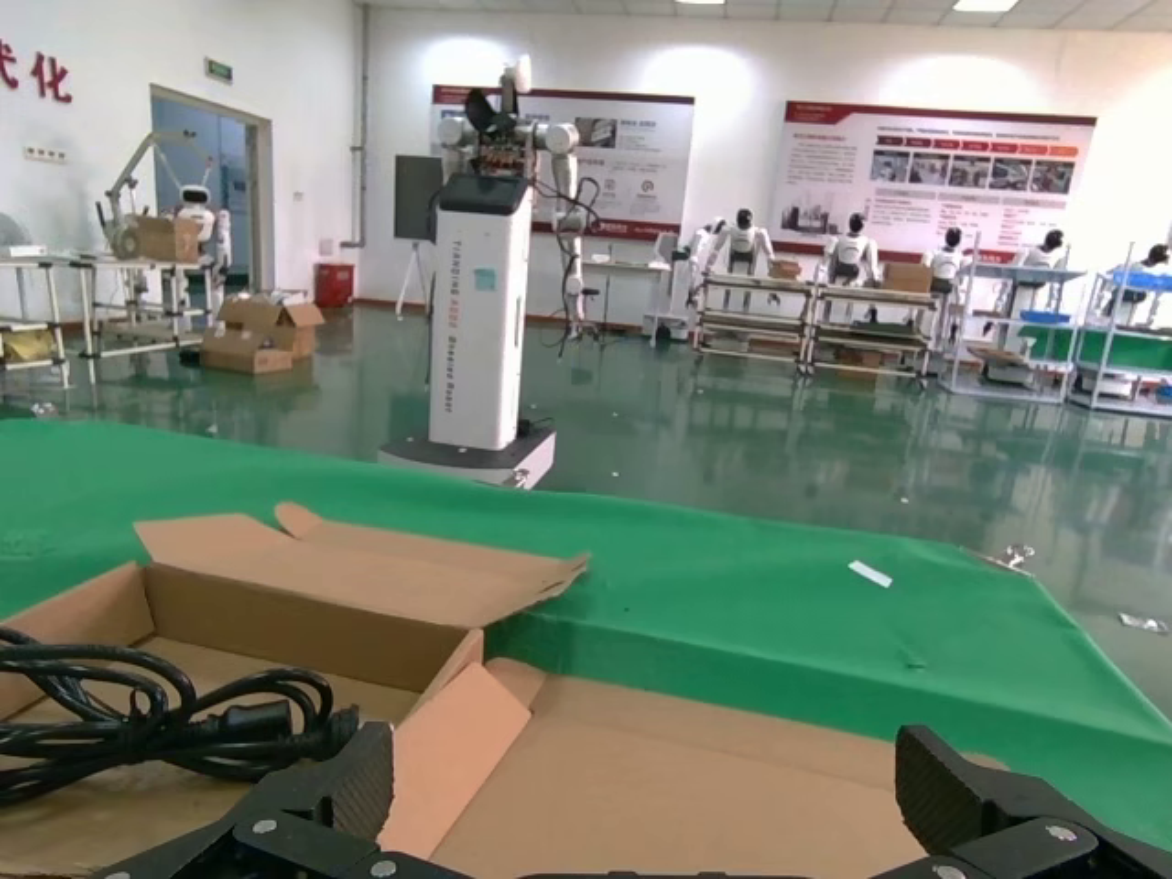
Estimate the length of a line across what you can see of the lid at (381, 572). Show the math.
True span ~ 30.1 cm
Edges: (142, 538), (548, 597)
Span in pixels = sqrt((548 - 142)**2 + (597 - 538)**2) = 410 px
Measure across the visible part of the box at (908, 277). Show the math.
True span ~ 34.5 cm
Edges: (886, 275), (931, 280)
Span in pixels = sqrt((931 - 886)**2 + (280 - 275)**2) = 45 px
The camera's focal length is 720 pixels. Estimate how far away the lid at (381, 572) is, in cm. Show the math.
Distance = focal length * true span / span in pixels = 720 * 30.1 / 410 = 52.9 cm
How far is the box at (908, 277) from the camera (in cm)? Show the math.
Distance = focal length * true span / span in pixels = 720 * 34.5 / 45 = 552.0 cm
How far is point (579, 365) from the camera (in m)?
5.45
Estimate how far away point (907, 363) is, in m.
5.88
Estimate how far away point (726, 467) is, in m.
3.53
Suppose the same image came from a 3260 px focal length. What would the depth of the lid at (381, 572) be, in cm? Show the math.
Distance = focal length * true span / span in pixels = 3260 * 30.1 / 410 = 239.3 cm
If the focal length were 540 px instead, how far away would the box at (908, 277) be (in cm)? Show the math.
Distance = focal length * true span / span in pixels = 540 * 34.5 / 45 = 414.0 cm
